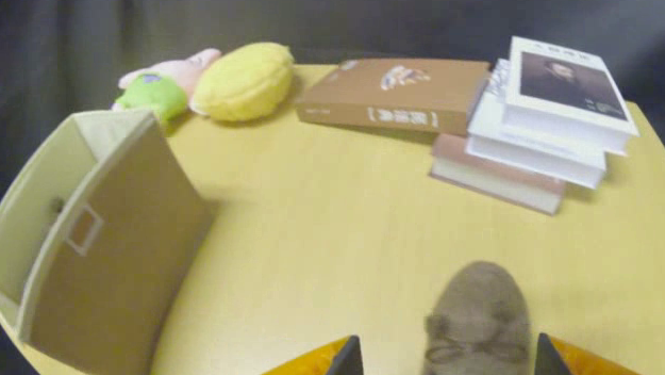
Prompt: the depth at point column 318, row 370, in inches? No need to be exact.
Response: 5 inches

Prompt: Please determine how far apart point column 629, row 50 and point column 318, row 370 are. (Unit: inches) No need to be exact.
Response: 32 inches

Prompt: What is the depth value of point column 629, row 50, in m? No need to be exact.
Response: 0.48 metres

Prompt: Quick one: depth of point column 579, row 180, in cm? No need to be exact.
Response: 32 centimetres

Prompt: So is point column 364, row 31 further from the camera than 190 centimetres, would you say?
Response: No

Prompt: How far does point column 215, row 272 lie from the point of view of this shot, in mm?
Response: 381 millimetres

